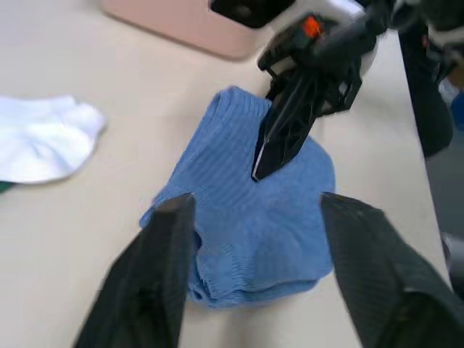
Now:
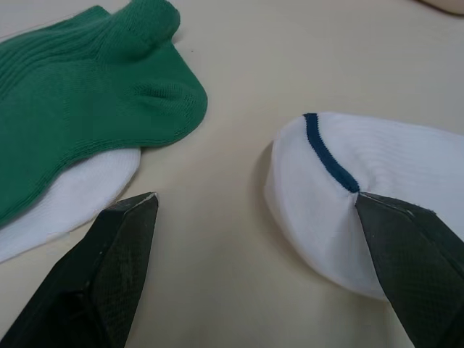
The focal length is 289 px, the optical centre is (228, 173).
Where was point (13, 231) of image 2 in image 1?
out of view
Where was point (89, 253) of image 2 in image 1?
on the gripper
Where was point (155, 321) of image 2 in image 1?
out of view
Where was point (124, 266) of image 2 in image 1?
on the gripper
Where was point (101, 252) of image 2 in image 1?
on the gripper
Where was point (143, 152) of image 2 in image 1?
out of view
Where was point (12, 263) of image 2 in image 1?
out of view
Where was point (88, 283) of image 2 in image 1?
on the gripper
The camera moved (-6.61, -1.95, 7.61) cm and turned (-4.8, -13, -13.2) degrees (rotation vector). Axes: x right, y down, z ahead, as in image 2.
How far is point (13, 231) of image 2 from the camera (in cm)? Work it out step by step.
In image 1: out of view, so can't triangulate
Depth by eye ≈ 8.9 cm
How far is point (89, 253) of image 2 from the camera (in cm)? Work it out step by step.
In image 1: it moves with the camera, so can't triangulate
Depth by eye ≈ 6.1 cm
